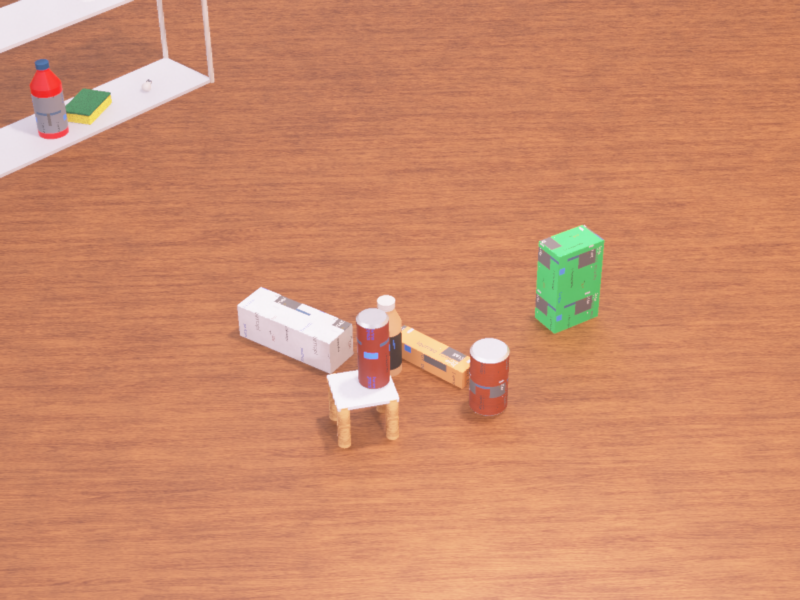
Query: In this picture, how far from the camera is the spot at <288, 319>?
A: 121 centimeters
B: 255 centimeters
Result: B: 255 centimeters
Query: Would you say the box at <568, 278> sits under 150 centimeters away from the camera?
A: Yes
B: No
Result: B: No
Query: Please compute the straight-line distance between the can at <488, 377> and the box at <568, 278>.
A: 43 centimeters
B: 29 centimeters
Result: B: 29 centimeters
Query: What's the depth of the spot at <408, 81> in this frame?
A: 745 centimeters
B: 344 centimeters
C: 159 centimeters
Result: B: 344 centimeters
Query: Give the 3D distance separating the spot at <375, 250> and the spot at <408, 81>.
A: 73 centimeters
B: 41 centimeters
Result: A: 73 centimeters
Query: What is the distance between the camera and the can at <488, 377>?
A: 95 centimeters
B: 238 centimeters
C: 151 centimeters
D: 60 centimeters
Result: B: 238 centimeters
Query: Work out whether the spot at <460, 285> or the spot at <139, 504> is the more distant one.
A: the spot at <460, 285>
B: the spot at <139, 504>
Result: A: the spot at <460, 285>
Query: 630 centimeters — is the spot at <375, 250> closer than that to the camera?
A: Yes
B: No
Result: A: Yes
